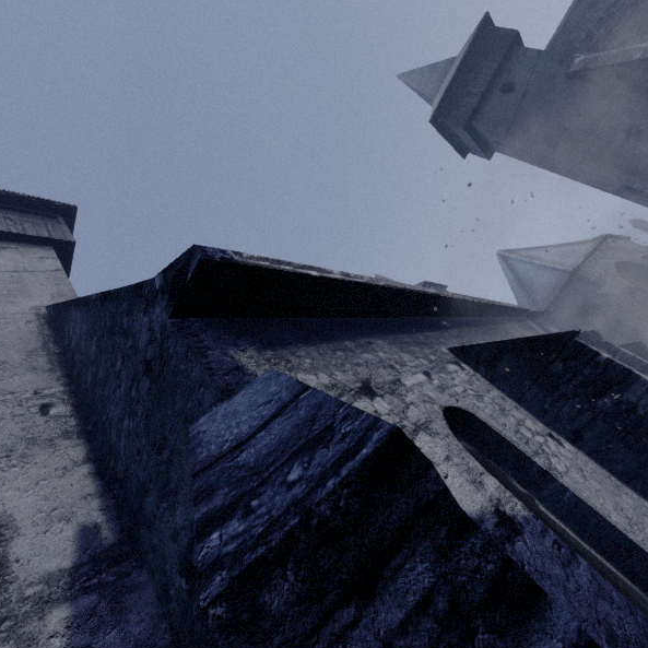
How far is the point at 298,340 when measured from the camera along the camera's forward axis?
12.2 feet

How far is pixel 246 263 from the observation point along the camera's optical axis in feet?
9.88

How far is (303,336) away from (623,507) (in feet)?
12.8

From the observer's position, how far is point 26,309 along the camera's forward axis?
5.98 metres

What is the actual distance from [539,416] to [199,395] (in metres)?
4.56

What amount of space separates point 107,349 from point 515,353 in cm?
533

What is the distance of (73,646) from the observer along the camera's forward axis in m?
2.91

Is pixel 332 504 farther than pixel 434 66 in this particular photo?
No

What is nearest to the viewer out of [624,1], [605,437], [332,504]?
[332,504]

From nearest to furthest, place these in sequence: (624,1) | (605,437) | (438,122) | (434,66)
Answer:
(605,437)
(624,1)
(438,122)
(434,66)

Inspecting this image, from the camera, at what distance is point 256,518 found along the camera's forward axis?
106cm

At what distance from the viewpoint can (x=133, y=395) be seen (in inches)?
142

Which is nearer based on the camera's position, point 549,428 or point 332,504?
point 332,504

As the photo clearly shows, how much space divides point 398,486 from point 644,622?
117 inches

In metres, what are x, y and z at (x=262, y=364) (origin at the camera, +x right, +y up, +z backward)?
(-0.53, -0.35, -3.07)

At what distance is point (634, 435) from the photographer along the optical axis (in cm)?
417

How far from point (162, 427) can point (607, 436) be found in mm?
5197

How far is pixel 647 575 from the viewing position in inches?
124

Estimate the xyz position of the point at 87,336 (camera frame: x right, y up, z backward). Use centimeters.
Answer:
(-302, -16, -459)

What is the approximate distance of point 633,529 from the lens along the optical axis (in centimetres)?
338

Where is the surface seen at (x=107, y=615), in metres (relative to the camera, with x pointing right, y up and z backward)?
(-1.90, -2.57, -3.14)

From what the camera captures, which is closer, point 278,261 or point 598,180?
point 278,261

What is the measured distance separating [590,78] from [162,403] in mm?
17007
